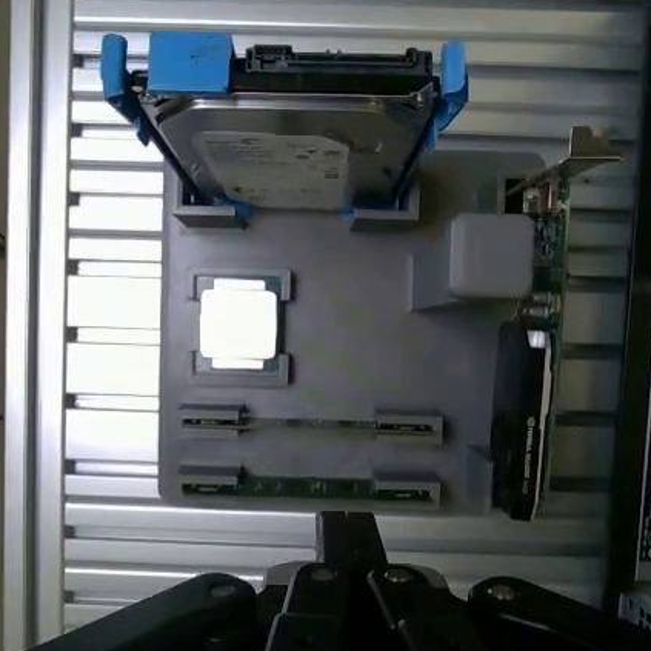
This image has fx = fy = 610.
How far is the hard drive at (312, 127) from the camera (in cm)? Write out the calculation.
Physical span ≈ 11.0 cm
Opposite edges: (130, 120), (438, 132)
Apparent span = √((438 − 130)² + (132 − 120)²) = 308 px
Distance = focal length × physical span ÷ apparent span = 610 × 11.0 ÷ 308 = 21.8 cm
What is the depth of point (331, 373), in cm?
34.7
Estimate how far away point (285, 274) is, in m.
0.34
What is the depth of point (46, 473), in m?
0.37
